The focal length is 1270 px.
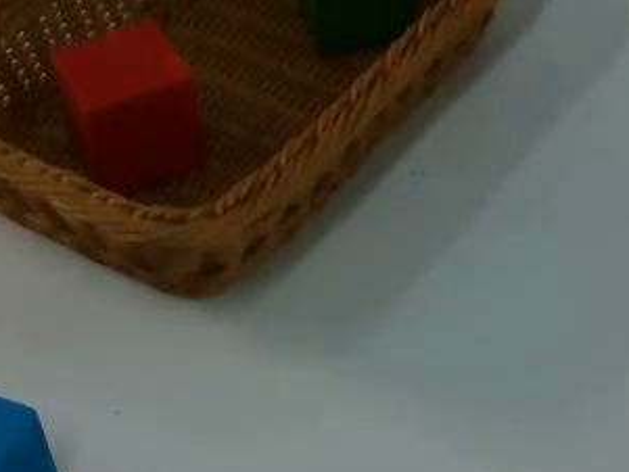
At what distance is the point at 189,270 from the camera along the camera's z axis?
1.683 feet

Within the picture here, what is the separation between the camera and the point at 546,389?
49.2 cm

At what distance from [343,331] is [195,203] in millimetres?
93

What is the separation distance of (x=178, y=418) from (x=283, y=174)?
4.05 inches

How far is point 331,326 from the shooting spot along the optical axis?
52.0 centimetres

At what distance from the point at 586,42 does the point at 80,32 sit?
248mm

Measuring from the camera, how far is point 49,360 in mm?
514

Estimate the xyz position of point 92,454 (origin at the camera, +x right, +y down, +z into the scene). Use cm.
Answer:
(-8.4, 8.3, 47.8)

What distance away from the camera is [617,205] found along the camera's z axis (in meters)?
0.563

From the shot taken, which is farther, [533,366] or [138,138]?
[138,138]

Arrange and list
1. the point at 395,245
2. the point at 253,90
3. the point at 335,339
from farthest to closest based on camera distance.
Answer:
1. the point at 253,90
2. the point at 395,245
3. the point at 335,339

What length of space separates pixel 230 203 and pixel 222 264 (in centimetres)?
4.4

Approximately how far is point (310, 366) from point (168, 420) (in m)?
0.061

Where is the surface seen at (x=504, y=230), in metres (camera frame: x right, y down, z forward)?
(0.082, -0.002, 0.556)

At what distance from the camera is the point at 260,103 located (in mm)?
610

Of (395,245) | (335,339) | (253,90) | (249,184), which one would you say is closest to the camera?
(249,184)

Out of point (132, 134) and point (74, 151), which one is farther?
point (74, 151)

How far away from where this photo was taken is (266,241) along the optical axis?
0.528 m

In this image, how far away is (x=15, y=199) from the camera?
0.543m

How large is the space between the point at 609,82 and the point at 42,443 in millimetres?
332

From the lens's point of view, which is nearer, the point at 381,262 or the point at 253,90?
the point at 381,262

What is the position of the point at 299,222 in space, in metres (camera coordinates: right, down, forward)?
(-0.006, -0.006, 0.551)

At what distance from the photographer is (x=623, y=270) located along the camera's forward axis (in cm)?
53.5
